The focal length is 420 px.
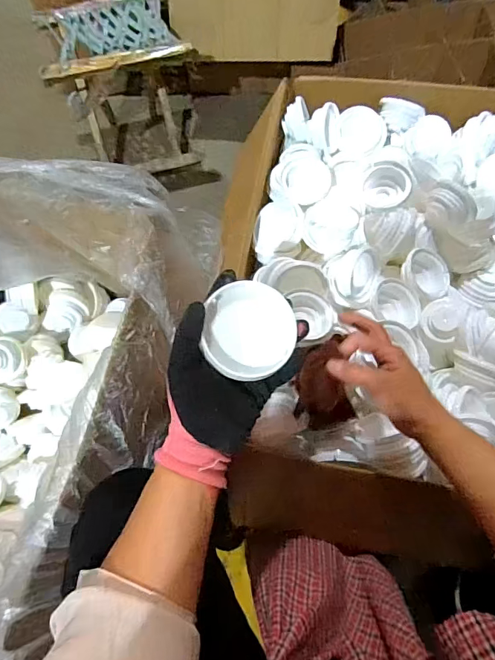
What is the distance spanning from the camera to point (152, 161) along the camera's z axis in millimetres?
1110

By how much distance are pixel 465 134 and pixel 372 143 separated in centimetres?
16.0

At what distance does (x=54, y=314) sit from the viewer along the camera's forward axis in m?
0.881

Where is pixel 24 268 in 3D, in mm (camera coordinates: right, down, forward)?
(-414, -114, 783)

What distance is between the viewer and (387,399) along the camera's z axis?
40.3 cm

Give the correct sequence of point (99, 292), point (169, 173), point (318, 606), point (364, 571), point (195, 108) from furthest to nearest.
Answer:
1. point (195, 108)
2. point (169, 173)
3. point (99, 292)
4. point (364, 571)
5. point (318, 606)

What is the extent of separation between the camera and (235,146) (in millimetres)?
1129

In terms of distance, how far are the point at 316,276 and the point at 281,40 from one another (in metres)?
0.727

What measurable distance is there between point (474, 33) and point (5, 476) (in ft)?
4.835

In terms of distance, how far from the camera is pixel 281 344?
384 millimetres

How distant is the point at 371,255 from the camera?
0.620 metres

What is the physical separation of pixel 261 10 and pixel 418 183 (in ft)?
2.075

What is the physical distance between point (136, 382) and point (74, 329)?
1.245ft

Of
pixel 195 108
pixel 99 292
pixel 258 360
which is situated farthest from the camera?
pixel 195 108

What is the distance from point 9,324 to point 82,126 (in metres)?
0.597

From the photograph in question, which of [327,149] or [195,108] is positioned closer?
[327,149]

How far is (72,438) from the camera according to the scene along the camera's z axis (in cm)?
52.9

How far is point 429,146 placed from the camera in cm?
77.4

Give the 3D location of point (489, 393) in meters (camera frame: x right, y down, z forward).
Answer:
(0.315, 0.083, 0.549)

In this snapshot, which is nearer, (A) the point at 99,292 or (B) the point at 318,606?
(B) the point at 318,606

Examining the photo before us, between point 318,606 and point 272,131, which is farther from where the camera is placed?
point 272,131

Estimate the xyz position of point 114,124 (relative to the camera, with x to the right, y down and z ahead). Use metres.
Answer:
(-0.373, -0.578, 1.184)

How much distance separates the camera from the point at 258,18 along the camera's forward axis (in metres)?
0.982
